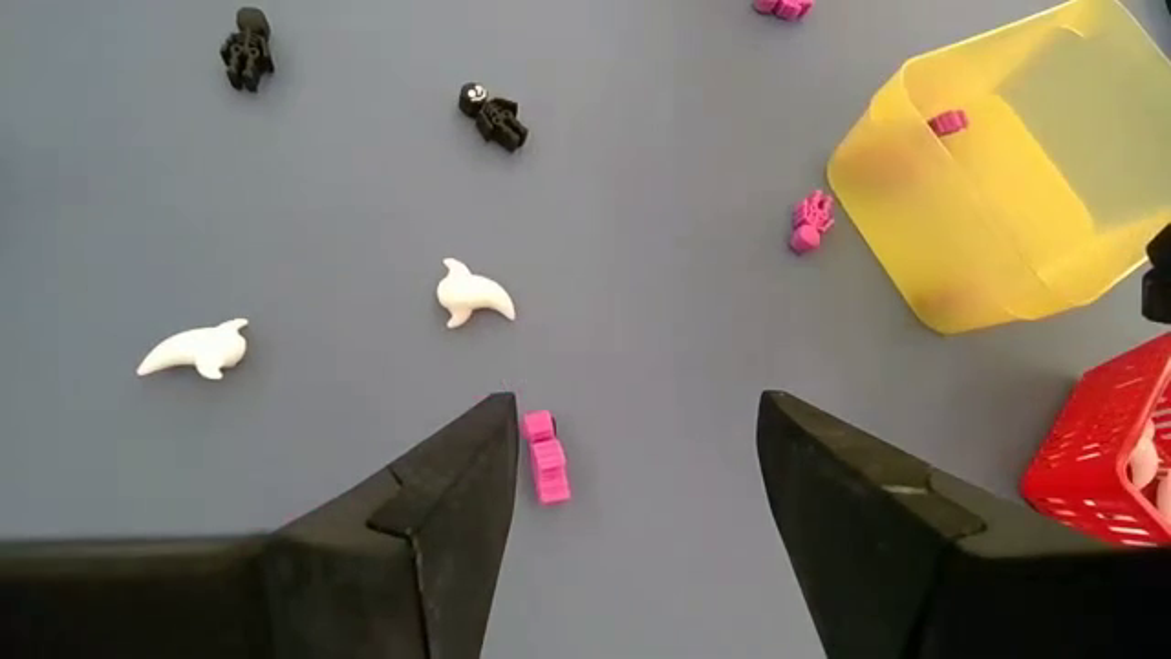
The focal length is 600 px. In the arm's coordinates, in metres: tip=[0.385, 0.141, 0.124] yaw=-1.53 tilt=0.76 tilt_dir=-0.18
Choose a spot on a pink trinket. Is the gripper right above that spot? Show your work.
Pink trinket: pixel (546, 454)
Spot straight below the gripper: (548, 496)
Offset right in the image ≈ -0.001 m
Offset up in the image ≈ 0.014 m
Image right, in the arm's axes = (cos(yaw), sin(yaw)) = (cos(-1.53), sin(-1.53)) = (0.041, -0.999)
Image up, in the arm's axes = (-sin(yaw), cos(yaw)) = (0.999, 0.041)
Move = offset right × image right + offset up × image up = -0.001 × (0.041, -0.999) + 0.014 × (0.999, 0.041) = (0.014, 0.002) m
Target = tip + move = (0.385, 0.141) + (0.014, 0.002) = (0.399, 0.143) m
Distance to move = √(0.014² + 0.002²) = 0.014 m
Lined up (within 0.02 m)? 0.014 < 0.02, so yes
